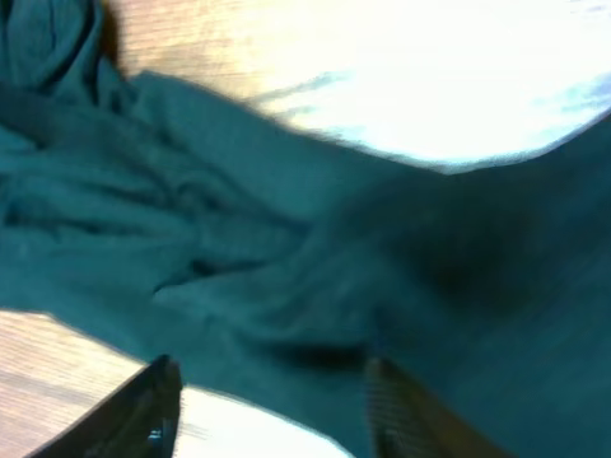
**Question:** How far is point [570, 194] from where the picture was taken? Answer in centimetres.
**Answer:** 16.3 centimetres

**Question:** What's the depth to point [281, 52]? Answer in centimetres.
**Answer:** 20.5 centimetres

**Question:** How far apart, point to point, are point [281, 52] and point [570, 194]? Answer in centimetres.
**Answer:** 14.1 centimetres

